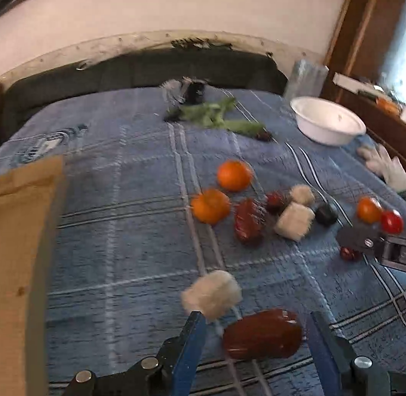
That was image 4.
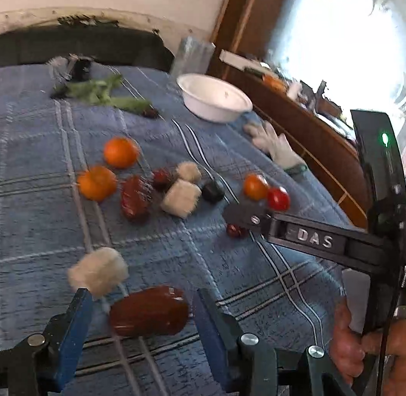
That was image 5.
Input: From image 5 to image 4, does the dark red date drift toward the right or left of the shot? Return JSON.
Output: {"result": "right"}
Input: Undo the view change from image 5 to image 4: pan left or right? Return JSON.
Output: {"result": "right"}
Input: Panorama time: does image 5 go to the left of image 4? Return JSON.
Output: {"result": "no"}
